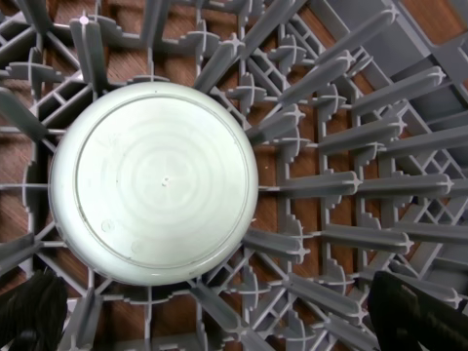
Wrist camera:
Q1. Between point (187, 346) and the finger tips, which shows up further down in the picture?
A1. point (187, 346)

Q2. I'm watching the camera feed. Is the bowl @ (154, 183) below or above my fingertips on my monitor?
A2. above

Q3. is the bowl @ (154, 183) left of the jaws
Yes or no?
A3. yes

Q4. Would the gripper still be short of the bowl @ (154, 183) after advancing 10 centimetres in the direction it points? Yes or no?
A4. no

